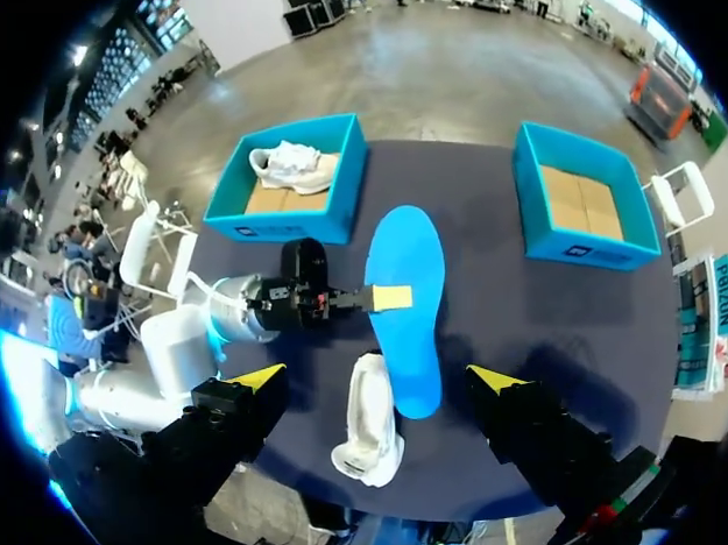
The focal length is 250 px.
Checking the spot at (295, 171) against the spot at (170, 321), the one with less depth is the spot at (170, 321).
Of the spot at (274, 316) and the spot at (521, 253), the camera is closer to the spot at (274, 316).
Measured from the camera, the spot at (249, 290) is 29.0 cm away.
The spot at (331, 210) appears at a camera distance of 45.1 cm.
